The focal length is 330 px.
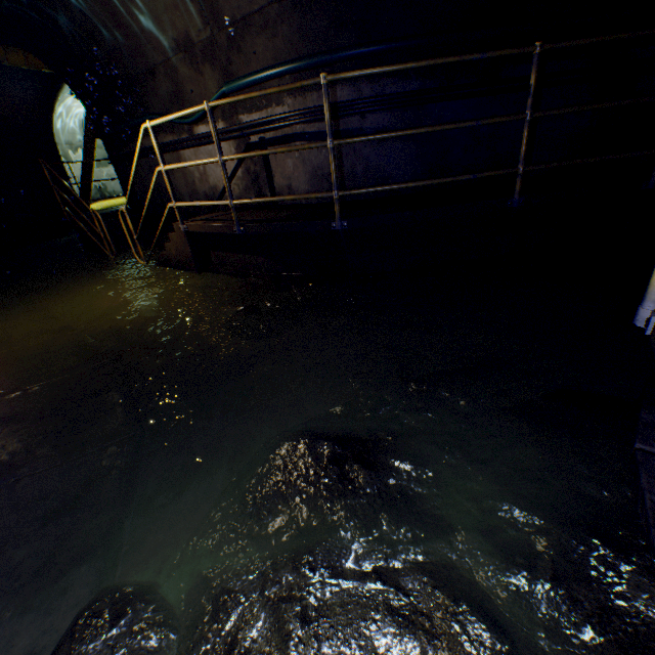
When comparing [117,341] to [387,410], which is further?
[117,341]

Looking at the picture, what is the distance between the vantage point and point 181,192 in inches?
269

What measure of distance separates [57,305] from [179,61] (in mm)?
4298

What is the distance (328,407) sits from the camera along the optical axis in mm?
2389

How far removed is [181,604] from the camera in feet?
4.30

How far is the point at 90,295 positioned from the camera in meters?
5.54

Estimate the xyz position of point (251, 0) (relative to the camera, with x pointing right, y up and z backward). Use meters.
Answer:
(-0.91, 3.91, -3.91)

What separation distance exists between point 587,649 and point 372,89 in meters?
4.92

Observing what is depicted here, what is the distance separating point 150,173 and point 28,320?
4342 mm

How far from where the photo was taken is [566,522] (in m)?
1.37

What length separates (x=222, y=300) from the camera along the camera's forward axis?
15.0ft

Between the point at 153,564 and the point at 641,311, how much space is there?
7.82 ft

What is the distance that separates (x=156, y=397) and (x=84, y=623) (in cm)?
174

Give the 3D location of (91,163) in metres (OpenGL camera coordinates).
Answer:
(-8.55, 5.96, -11.88)

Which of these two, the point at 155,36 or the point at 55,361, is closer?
the point at 55,361

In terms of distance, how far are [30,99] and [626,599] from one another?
15.0 meters

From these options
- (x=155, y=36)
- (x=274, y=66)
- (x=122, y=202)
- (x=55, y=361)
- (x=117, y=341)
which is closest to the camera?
(x=55, y=361)

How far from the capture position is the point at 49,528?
1.65m

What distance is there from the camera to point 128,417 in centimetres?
237

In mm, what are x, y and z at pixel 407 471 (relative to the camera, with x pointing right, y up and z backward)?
(404, -723, -1646)

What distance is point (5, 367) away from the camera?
3.09m

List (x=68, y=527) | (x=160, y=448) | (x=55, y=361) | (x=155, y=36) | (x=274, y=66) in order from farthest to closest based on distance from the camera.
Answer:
(x=155, y=36) → (x=274, y=66) → (x=55, y=361) → (x=160, y=448) → (x=68, y=527)

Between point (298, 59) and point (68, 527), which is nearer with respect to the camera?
point (68, 527)
